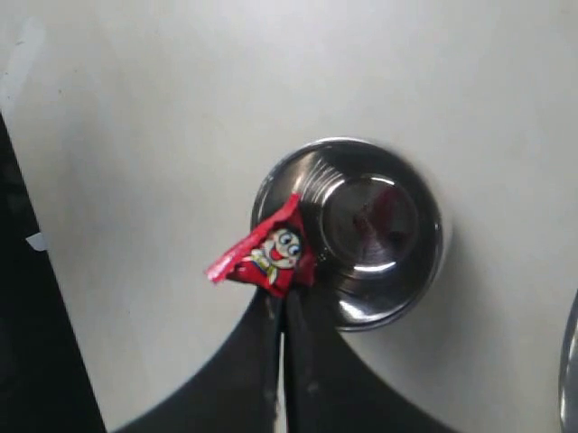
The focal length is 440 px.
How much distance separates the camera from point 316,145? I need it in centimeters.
Approximately 15.0 cm.
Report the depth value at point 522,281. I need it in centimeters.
The camera is 20.0 cm from point 522,281.
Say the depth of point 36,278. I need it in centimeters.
Roughly 29.6 cm from the viewpoint.
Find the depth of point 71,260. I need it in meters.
0.286 m, roughly.
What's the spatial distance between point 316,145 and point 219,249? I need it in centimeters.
My estimate is 12.0 cm.
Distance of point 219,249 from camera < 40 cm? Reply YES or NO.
YES
